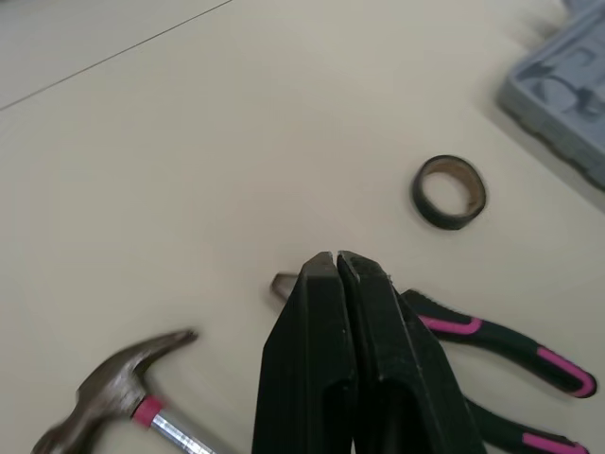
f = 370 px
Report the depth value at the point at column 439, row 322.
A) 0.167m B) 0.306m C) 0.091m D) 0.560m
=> A)
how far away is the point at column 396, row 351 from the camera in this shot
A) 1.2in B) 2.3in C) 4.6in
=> B)
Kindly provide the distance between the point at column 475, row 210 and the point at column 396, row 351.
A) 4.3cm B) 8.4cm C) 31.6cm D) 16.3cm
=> D)
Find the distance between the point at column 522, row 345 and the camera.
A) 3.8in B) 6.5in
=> B)
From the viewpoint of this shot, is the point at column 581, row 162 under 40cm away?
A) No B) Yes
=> B)
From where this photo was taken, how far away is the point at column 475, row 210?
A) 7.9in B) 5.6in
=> A)
